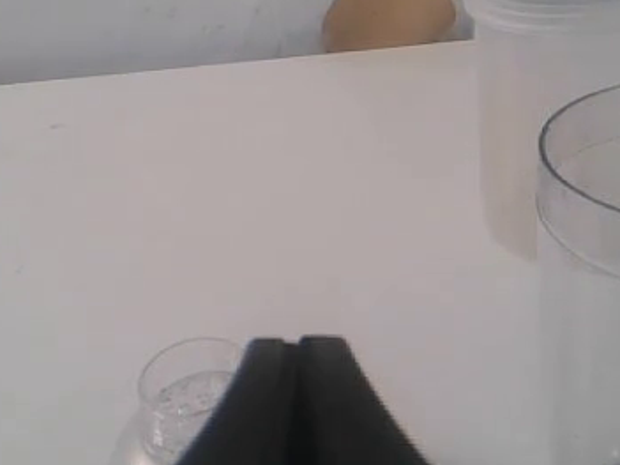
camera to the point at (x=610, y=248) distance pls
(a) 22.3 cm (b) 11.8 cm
a
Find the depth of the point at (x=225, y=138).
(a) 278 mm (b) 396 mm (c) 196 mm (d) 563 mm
d
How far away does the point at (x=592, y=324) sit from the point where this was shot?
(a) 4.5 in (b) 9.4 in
b
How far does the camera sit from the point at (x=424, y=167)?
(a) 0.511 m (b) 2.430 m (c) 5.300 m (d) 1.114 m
a
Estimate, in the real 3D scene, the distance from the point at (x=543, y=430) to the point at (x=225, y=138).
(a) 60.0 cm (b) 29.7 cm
b
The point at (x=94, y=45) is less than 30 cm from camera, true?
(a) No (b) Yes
a
